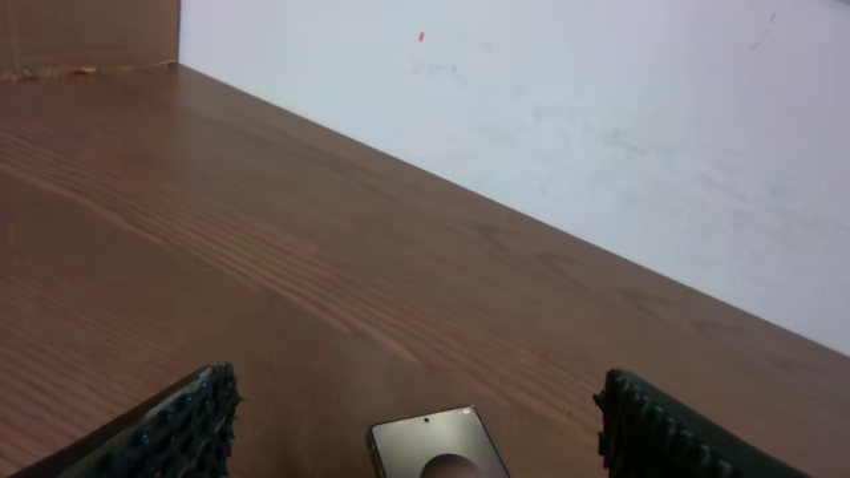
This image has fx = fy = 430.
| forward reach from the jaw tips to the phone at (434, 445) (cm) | 10.6 |
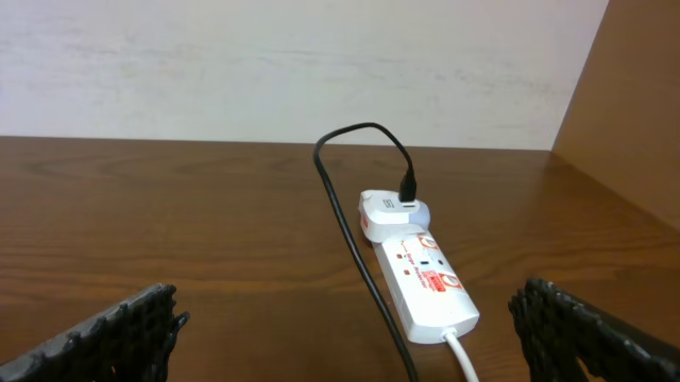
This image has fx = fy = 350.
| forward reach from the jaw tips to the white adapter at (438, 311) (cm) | 14.4 |
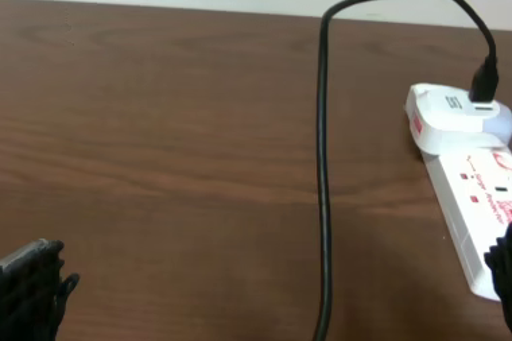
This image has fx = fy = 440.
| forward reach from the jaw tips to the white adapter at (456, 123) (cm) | 21.0 |
